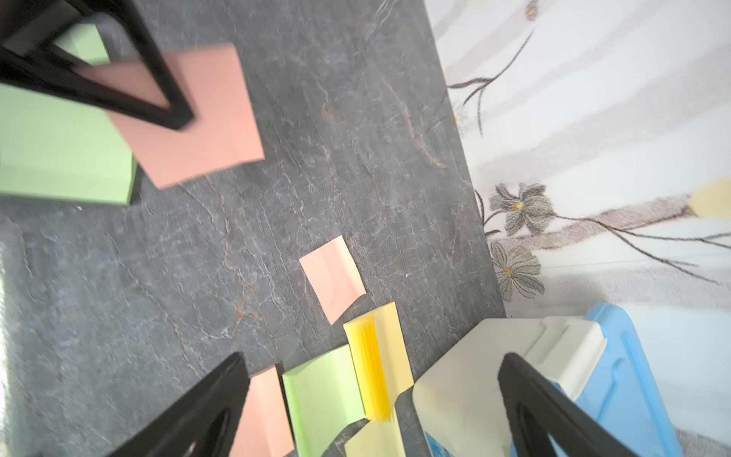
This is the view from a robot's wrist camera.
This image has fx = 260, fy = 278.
Q1. How far must you still advance to be level with the green page located at (321,384) (millimetres)? Number only.
A1. 114

Q2. From the hand camera, give the green page located at (321,384)'s vertical offset from the gripper centerline. Measure in millimetres. Number only. Use signs: + is down.
A2. 186

Q3. What's the fingertip-to-target distance if the target is the pink page located at (219,141) (millimetres)? Number only.
A3. 186

Q4. Does the green page located at (321,384) sit on the left-hand side of the gripper in this picture?
A4. yes

